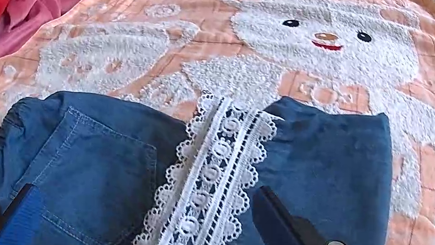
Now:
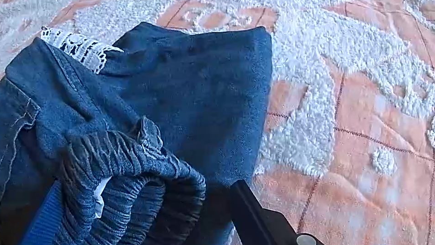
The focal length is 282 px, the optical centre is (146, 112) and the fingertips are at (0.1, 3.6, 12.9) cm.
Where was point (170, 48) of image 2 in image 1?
[328, 122]
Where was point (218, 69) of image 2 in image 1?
[366, 143]
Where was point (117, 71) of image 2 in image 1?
[284, 138]
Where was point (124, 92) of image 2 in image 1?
[291, 155]
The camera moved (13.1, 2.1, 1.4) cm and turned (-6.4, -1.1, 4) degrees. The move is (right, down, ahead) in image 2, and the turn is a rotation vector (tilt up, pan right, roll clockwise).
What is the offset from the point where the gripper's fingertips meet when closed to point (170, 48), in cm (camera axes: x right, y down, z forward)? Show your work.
In image 1: (328, 122)
Lens distortion: too large to triangulate
Estimated depth ≈ 16.3 cm
Right of the camera = (x - centre x) × depth / focal length = (170 - 146) × 16.3 / 282 = 1.4 cm
Down from the camera = (y - centre y) × depth / focal length = (48 - 112) × 16.3 / 282 = -3.7 cm
Offset = (right, down, depth) - fingertips = (1.4, -3.7, 16.3) - (0.1, 3.6, 12.9) = (1.3, -7.3, 3.4) cm
Between the fingers? no
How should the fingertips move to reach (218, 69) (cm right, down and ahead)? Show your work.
In image 1: (366, 143)
Lens distortion: too large to triangulate
Estimated depth ≈ 14.3 cm
Right of the camera ≈ 3.8 cm
Down from the camera ≈ -2.3 cm
Offset = (right, down, depth) - fingertips = (3.8, -2.3, 14.3) - (0.1, 3.6, 12.9) = (3.7, -5.9, 1.4) cm
Between the fingers? no
